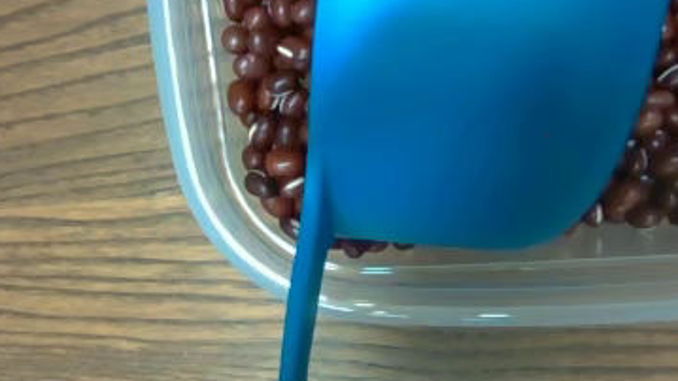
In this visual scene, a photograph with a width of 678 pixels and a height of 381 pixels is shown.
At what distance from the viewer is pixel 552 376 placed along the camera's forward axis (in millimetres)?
195

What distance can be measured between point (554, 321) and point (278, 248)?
5.7 cm

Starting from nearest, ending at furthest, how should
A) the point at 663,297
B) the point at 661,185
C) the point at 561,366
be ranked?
the point at 663,297
the point at 661,185
the point at 561,366

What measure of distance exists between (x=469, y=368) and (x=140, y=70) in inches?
5.68

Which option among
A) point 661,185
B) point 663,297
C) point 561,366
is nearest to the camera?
point 663,297

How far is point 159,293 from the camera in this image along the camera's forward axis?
209 millimetres

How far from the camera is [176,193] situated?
0.666 feet

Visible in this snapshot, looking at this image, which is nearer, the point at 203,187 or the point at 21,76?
the point at 203,187

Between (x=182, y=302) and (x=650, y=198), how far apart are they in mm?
146

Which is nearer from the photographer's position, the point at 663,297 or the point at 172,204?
the point at 663,297

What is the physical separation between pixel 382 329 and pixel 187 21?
0.120 metres

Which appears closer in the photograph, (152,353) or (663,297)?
(663,297)

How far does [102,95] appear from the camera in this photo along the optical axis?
0.201 meters

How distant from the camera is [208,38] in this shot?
12.6 centimetres

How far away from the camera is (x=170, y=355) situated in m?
0.212

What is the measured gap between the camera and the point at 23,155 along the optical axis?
8.20 inches

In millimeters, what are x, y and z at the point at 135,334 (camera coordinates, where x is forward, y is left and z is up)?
(213, 73, -52)

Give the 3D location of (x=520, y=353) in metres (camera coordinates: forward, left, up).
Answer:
(0.196, -0.058, -0.052)

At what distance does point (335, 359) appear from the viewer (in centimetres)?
20.4

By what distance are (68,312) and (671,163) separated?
0.194 meters

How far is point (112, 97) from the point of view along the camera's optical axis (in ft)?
0.660

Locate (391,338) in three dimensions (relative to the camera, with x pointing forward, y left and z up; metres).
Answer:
(0.200, -0.017, -0.049)

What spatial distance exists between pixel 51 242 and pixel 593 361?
0.612 feet
